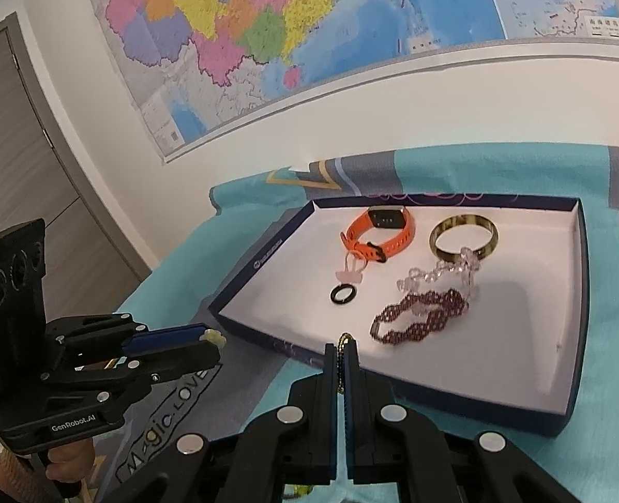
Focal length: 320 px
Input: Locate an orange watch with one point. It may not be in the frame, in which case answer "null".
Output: 379,229
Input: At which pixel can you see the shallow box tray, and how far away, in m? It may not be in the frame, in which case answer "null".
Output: 575,309, 0.148 m
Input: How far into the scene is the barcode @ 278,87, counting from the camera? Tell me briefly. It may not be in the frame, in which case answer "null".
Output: null
